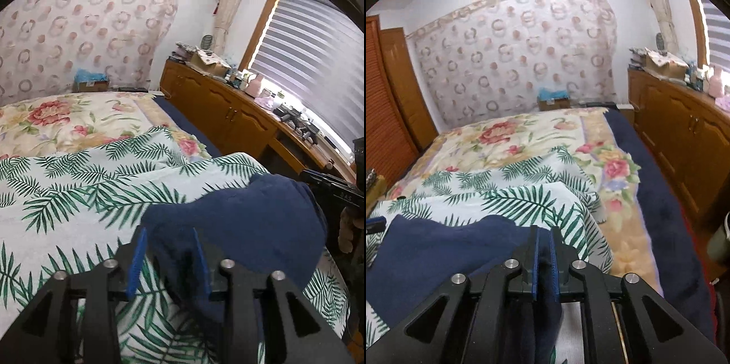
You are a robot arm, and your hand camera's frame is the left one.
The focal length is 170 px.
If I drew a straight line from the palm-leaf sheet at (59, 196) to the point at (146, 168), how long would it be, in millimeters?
347 millimeters

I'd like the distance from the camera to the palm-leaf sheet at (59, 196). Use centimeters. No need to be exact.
16 centimeters

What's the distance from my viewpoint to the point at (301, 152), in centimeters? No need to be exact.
97 centimeters

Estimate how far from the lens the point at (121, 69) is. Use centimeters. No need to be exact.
147 centimeters

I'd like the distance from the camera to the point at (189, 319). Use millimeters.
120 millimeters

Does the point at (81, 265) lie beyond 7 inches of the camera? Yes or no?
no

